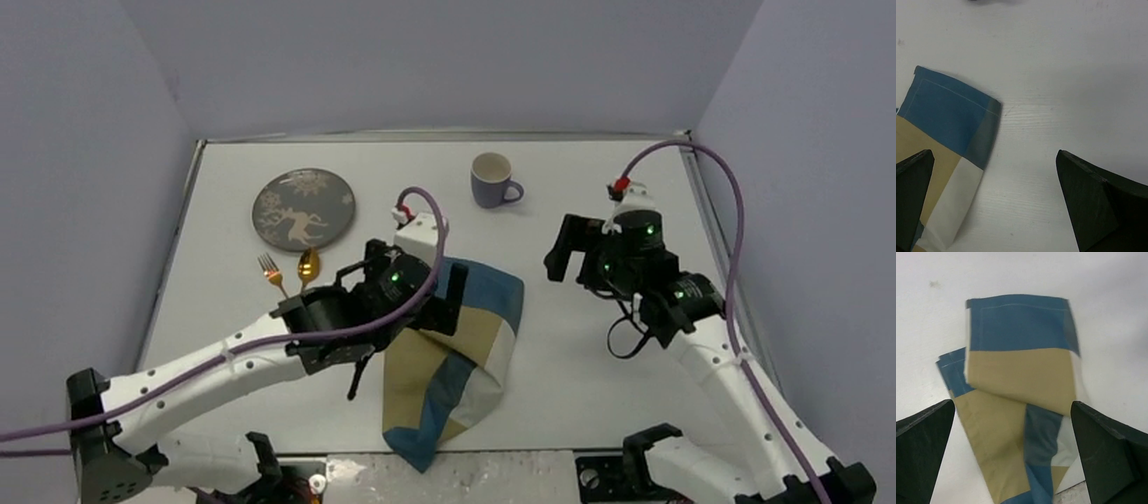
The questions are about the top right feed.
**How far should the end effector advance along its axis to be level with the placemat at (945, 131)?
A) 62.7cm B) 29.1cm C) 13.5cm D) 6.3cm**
C

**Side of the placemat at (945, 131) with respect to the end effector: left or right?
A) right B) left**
B

